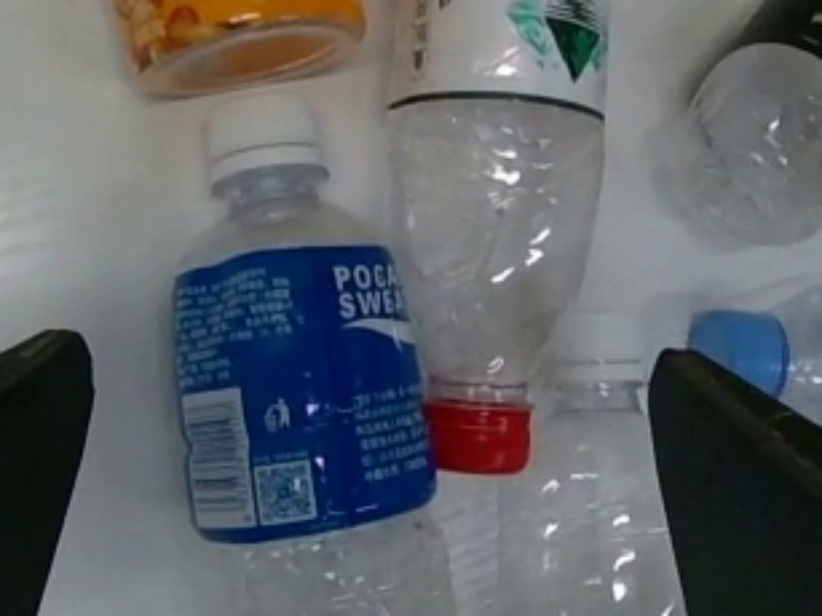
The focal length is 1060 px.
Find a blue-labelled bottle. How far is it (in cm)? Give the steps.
Location: (301, 395)
Opposite edges: (192, 507), (433, 470)
Size in the image = sqrt((433 - 192)**2 + (507 - 470)**2) = 244 px
Physical size ~ 6.1 cm
Distance = focal length * physical size / size in the image = 1060 * 6.1 / 244 = 26.5 cm
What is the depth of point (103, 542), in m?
0.289
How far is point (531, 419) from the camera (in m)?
0.328
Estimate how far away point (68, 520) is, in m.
0.285
